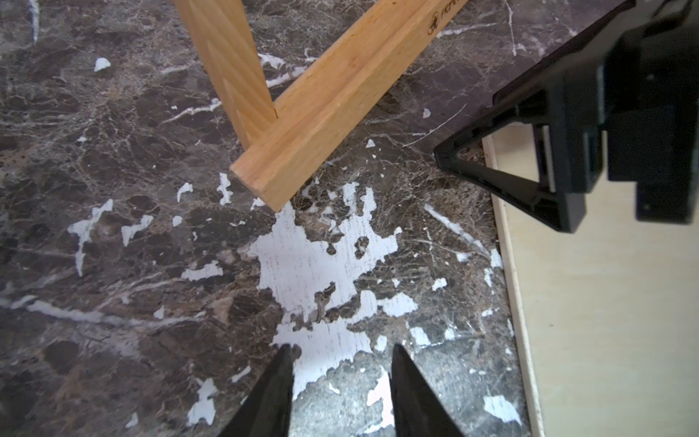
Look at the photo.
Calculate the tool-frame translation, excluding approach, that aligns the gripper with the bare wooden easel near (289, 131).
Left by 2.5 centimetres / up by 6.9 centimetres
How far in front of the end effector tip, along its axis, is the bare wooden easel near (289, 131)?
Roughly 6.1 centimetres
